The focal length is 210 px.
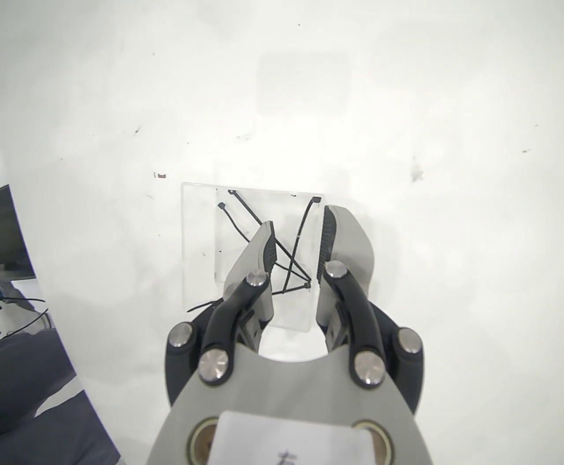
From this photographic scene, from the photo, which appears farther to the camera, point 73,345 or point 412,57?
point 73,345

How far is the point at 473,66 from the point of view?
135mm

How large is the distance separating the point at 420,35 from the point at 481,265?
0.173 metres

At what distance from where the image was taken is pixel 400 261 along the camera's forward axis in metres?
0.163

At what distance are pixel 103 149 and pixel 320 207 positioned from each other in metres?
0.201

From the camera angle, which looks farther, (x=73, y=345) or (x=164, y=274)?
(x=73, y=345)

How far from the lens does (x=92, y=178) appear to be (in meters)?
0.183

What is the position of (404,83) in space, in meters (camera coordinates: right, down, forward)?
(0.081, -0.098, 0.143)

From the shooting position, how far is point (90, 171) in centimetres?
18.2

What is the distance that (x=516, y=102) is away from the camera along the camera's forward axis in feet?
0.445

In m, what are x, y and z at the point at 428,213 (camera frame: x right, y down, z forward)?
(0.103, -0.007, 0.155)

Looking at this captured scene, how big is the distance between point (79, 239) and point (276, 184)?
0.210m

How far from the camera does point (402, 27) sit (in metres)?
0.137

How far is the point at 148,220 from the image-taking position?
18.3 centimetres

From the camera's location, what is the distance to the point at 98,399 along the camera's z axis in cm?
23.6

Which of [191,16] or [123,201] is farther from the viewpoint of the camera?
[123,201]

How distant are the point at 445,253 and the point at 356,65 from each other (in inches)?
6.01
